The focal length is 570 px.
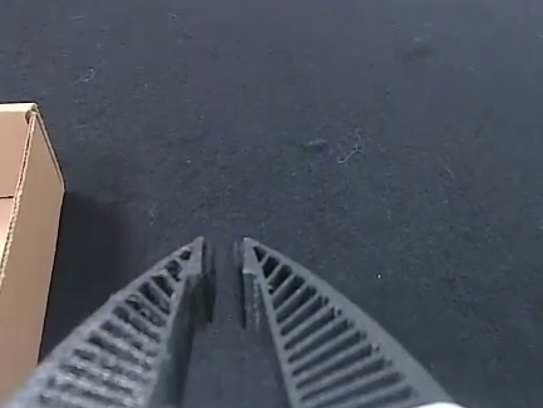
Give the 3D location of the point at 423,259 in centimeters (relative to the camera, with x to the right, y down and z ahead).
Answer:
(6.6, 2.4, 24.9)

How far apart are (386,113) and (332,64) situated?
5.2 cm

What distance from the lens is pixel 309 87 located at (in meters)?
0.32

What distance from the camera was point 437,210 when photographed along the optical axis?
0.27 meters

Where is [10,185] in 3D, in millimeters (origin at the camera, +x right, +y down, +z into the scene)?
(-118, -9, 257)

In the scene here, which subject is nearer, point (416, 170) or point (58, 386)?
point (58, 386)

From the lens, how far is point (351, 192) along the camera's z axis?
0.897 feet

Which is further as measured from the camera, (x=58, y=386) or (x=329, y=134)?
(x=329, y=134)

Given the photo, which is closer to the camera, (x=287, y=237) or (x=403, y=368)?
(x=403, y=368)

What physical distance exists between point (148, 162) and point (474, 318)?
0.17 metres

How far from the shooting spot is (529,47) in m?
0.35

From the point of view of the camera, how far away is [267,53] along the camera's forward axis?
1.134ft

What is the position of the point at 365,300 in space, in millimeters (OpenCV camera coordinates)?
(39, 39, 236)

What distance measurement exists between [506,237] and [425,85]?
0.11 meters

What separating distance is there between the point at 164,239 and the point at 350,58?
0.17 metres

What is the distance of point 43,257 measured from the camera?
0.23 m

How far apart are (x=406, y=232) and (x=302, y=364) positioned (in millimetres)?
169

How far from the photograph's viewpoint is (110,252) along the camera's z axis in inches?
9.89

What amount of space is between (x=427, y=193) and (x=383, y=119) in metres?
0.06

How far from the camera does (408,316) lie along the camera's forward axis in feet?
0.76

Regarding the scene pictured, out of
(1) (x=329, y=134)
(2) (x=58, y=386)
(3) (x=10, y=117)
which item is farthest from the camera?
(1) (x=329, y=134)

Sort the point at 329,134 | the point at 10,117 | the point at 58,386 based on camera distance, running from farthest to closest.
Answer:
1. the point at 329,134
2. the point at 10,117
3. the point at 58,386

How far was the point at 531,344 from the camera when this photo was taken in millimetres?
224
